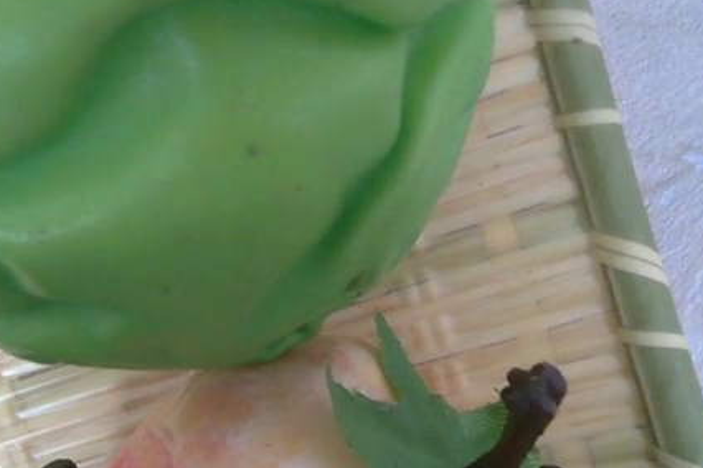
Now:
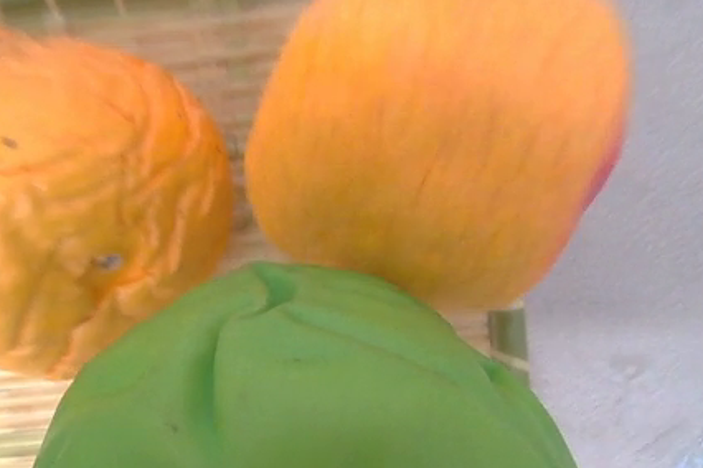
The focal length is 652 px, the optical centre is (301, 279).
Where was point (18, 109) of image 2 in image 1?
out of view
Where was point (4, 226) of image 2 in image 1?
out of view
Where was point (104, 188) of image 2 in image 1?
out of view
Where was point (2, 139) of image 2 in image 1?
out of view
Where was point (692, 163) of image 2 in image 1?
out of view
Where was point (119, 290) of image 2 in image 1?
out of view
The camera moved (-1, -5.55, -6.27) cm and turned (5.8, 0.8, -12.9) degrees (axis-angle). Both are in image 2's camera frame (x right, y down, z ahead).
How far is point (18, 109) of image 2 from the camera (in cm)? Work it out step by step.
Match in image 1: out of view, so can't triangulate
Estimated depth ≈ 9.9 cm
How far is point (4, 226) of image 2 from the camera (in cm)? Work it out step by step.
Match in image 1: out of view, so can't triangulate
Estimated depth ≈ 10.0 cm
